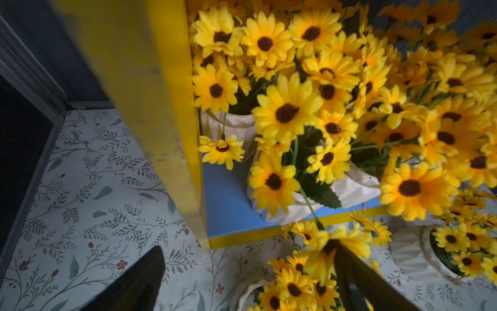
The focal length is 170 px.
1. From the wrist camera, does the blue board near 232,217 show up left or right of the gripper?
left
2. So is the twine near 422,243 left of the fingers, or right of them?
right
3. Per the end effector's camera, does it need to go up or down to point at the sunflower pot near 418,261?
down
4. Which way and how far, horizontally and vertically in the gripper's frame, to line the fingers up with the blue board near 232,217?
2.0 cm to the left, 7.3 cm down
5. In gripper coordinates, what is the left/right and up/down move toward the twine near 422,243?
31.8 cm to the right, 19.0 cm down
